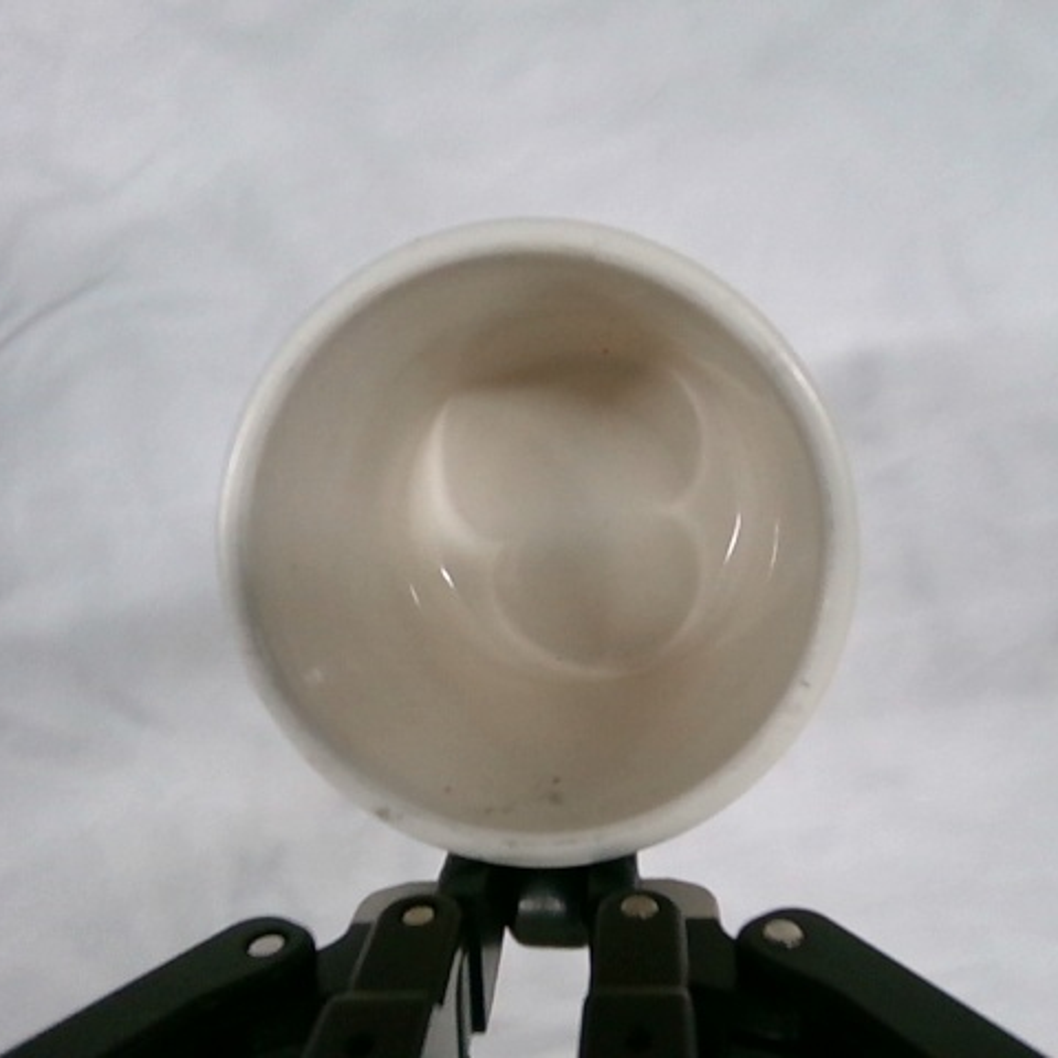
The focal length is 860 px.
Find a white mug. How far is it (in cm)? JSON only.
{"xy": [538, 501], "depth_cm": 19.5}
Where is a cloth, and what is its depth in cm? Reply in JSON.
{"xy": [1012, 219], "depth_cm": 29.1}
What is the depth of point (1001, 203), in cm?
29.0
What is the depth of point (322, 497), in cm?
15.0
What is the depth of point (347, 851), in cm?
32.7
